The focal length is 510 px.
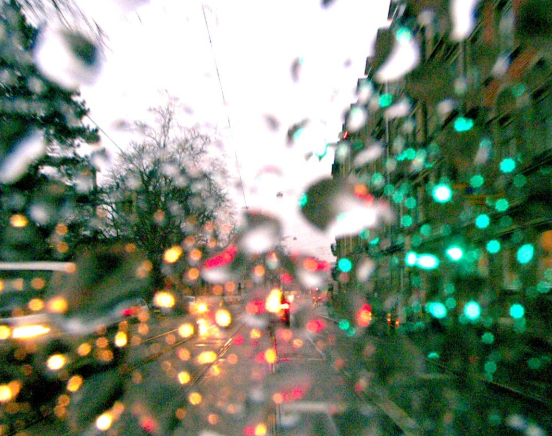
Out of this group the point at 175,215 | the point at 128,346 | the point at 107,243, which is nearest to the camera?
the point at 128,346

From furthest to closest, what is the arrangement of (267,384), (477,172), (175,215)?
(175,215) → (477,172) → (267,384)

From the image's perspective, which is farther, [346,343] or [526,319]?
[346,343]

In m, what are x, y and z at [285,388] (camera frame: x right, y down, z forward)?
(0.14, 2.78, 8.03)

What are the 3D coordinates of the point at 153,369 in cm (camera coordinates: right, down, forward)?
(-252, 305, 998)

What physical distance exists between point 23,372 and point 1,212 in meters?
28.6

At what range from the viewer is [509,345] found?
13.7 meters

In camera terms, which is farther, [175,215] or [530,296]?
[175,215]

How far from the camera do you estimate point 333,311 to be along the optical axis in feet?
123

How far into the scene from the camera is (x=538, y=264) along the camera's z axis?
1289 centimetres

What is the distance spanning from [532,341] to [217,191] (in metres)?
26.8

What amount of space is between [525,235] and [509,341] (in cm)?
353

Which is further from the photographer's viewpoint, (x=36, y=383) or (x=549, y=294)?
(x=549, y=294)

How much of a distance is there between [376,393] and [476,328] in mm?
10325

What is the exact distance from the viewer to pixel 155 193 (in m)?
33.6

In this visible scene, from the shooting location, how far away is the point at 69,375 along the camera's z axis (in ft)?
25.9

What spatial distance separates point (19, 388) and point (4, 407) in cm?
32

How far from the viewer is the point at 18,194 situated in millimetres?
33555

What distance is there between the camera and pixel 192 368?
10198mm

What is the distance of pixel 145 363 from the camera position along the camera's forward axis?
11.0m

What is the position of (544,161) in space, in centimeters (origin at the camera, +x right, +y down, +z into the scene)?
(617, -121, 1202)

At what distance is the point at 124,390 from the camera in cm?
793

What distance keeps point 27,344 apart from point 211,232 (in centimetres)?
4493
